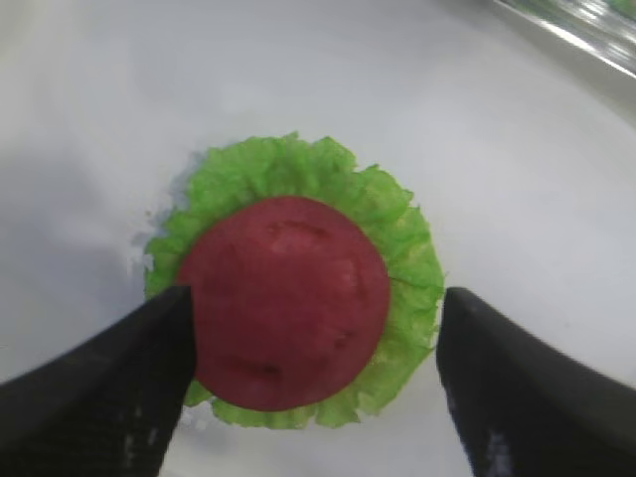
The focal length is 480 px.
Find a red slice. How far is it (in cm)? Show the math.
Position in the image: (288, 278)
Endpoints: (267, 199), (307, 403)
Size in pixels = √((307 - 267)² + (403 - 199)²) = 208 px
Physical size ≈ 7.9 cm
Distance from the camera = focal length × physical size / size in pixels = 480 × 7.9 / 208 = 18.2 cm
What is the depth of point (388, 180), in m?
0.19
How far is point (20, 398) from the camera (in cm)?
6.7
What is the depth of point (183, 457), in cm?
21.7
